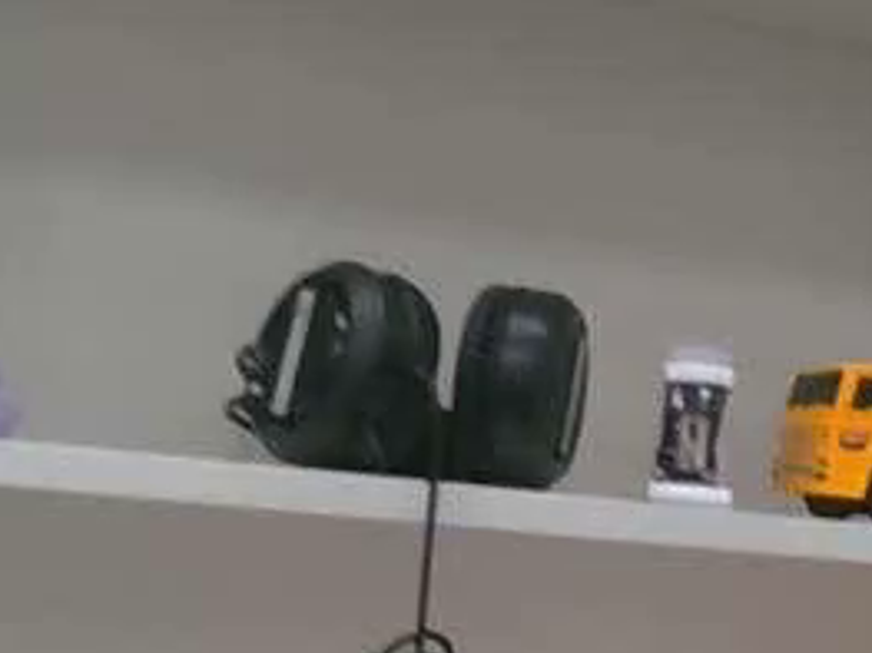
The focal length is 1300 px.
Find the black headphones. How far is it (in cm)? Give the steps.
Pixel: (343, 366)
Edge pixels: (241, 351), (586, 401)
Size in the image = √((586 - 241)² + (401 - 351)²) = 349 px
Real size ≈ 16.8 cm
Distance = focal length · real size / size in the image = 1300 · 16.8 / 349 = 62.6 cm
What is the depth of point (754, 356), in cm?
85.8
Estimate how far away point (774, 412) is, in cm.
86.2
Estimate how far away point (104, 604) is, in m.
0.75
